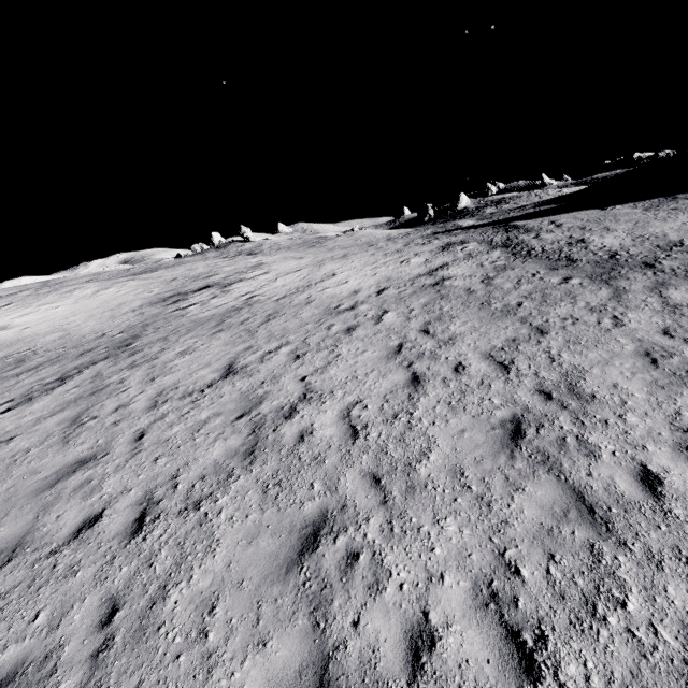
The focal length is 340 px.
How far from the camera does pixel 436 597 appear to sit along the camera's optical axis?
4.21 metres

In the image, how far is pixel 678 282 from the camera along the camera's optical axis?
11000mm

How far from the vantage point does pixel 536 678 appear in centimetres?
343

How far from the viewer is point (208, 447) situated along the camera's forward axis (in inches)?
293

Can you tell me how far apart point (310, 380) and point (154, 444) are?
3.94m

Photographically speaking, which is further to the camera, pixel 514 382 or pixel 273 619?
pixel 514 382

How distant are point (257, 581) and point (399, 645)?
202 centimetres

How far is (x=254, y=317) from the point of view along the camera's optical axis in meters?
14.8

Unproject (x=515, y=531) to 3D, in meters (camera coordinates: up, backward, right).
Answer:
(-2.61, -4.78, 2.38)

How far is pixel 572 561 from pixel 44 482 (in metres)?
9.66

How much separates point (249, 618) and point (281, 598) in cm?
42

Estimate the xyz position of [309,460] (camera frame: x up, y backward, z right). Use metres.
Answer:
(-2.25, -6.62, -0.67)

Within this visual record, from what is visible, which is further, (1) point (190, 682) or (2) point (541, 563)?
(2) point (541, 563)

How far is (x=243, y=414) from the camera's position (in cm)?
836

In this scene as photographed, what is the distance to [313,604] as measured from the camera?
14.3ft

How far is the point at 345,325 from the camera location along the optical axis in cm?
1231

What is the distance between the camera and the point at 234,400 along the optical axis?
29.5 ft

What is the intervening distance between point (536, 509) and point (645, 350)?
564 centimetres

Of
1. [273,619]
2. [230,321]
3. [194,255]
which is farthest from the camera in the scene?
[194,255]

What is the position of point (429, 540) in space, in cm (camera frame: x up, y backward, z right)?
(-277, -486, 121)

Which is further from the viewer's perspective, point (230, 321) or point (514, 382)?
point (230, 321)

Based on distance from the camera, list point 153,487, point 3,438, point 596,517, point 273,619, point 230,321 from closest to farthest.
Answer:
point 273,619 < point 596,517 < point 153,487 < point 3,438 < point 230,321

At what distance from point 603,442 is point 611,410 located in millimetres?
998
